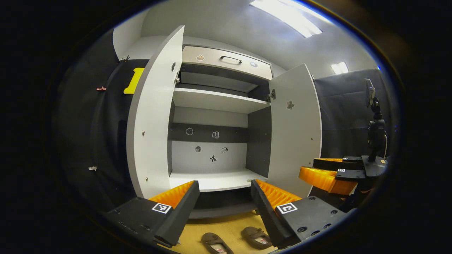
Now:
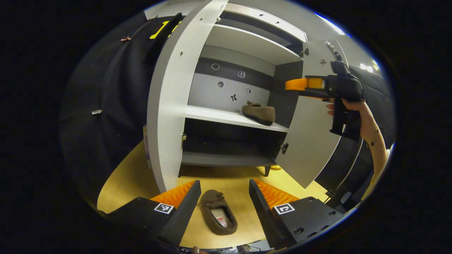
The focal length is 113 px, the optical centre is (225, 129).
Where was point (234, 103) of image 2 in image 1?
[214, 164]
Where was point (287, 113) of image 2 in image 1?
[264, 166]
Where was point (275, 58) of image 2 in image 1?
[245, 108]
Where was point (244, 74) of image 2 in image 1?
[218, 134]
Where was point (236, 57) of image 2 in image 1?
[207, 117]
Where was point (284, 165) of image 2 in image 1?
hidden
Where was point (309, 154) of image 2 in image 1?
hidden
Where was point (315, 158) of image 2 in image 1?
hidden
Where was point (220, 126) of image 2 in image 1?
hidden
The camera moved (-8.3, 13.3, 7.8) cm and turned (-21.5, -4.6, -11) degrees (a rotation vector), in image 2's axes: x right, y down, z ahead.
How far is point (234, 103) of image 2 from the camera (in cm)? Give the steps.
Match in image 1: (214, 164)
Lens distortion: too large to triangulate
Depth by eye ≈ 64.3 cm
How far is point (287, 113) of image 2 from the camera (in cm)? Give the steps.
Match in image 1: (264, 166)
Lens distortion: too large to triangulate
Depth by eye ≈ 51.2 cm
